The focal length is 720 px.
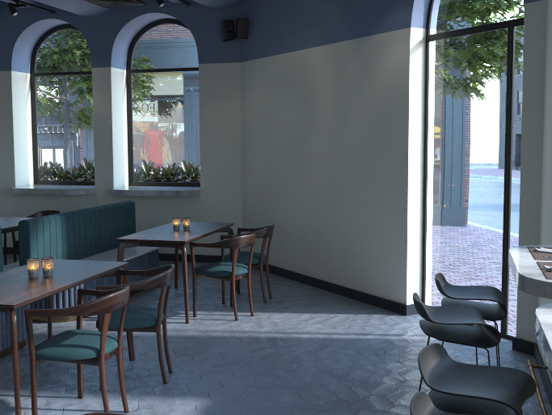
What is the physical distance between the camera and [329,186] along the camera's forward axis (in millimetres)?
7819

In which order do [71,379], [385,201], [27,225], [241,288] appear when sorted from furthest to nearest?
[241,288], [385,201], [27,225], [71,379]

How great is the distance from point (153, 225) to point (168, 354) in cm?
496

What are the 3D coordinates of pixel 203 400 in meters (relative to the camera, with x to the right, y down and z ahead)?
(-0.47, 1.24, 4.60)

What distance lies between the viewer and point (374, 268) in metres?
7.21

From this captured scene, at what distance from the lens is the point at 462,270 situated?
6.46m

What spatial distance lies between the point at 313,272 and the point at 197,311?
1.69 metres

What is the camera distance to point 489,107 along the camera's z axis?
6.10m

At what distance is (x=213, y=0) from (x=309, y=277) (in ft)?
11.8

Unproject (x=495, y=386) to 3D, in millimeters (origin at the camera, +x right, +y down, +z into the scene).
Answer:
(825, 671, 2713)

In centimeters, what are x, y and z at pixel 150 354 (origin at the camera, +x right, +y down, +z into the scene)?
(-98, 115, 558)

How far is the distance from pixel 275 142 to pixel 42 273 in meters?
4.36

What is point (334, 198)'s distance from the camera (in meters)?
7.75

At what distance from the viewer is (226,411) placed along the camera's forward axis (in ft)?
14.5

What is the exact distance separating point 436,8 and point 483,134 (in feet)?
4.25

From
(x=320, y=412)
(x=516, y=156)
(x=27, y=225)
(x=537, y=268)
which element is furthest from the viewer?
(x=27, y=225)

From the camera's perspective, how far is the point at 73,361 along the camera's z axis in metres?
4.19

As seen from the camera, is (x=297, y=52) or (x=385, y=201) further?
(x=297, y=52)

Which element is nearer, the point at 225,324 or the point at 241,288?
the point at 225,324

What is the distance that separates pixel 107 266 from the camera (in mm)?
5189

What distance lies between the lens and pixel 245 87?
9.35 metres

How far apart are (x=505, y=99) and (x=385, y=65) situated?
1.35 meters

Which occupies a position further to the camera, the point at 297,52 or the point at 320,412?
the point at 297,52
